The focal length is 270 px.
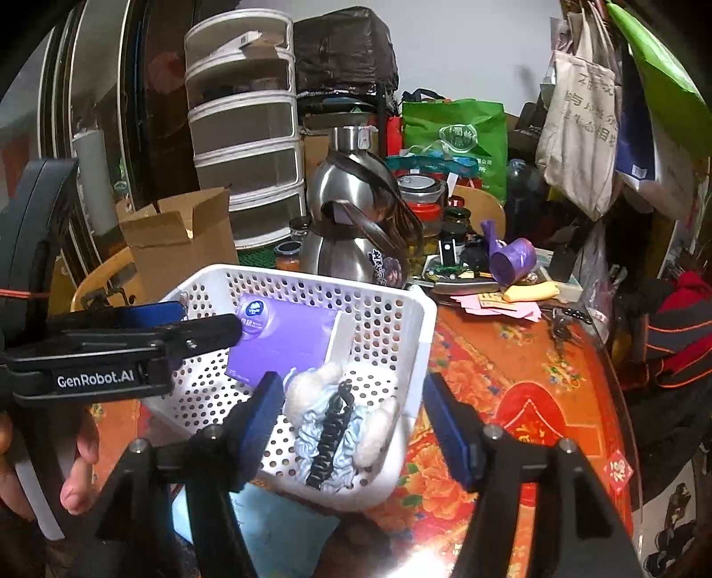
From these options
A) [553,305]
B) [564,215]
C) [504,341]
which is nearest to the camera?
[504,341]

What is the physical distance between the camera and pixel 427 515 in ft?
0.64

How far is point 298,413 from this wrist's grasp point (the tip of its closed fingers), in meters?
0.09

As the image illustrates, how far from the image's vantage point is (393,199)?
326 millimetres

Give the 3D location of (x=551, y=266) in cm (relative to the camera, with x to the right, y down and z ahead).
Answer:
(41.2, -8.1, 45.4)

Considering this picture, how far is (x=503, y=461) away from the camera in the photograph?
6.4 centimetres

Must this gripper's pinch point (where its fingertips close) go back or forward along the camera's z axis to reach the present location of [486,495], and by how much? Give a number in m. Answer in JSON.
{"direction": "back", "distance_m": 0.075}

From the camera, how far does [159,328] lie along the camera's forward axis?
101mm

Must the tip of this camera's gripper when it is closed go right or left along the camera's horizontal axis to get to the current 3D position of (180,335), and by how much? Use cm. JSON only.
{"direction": "left", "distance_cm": 8.1}

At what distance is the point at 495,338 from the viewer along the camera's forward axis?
15.07 inches

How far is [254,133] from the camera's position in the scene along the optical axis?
1.344 ft

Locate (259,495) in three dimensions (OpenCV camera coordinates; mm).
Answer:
(-82, 167, 187)

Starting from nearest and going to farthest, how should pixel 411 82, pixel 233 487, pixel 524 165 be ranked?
pixel 233 487 < pixel 524 165 < pixel 411 82

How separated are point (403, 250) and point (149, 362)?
0.918 feet

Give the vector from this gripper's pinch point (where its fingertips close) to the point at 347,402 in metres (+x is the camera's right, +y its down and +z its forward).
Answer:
(-0.005, 0.036, 0.067)

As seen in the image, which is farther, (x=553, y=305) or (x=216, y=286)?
(x=553, y=305)

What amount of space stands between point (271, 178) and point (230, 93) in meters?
0.24

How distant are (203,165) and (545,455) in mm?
611

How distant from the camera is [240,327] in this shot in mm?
145

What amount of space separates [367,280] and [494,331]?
0.23 meters

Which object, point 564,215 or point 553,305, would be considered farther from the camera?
point 564,215

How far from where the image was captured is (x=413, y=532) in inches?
7.21

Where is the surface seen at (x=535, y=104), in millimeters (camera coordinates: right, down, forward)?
(781, -862, 728)

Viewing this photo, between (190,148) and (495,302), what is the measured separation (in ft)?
4.00

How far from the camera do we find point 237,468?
0.229 ft

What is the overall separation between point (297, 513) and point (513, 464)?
19.7 centimetres

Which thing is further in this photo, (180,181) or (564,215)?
(180,181)
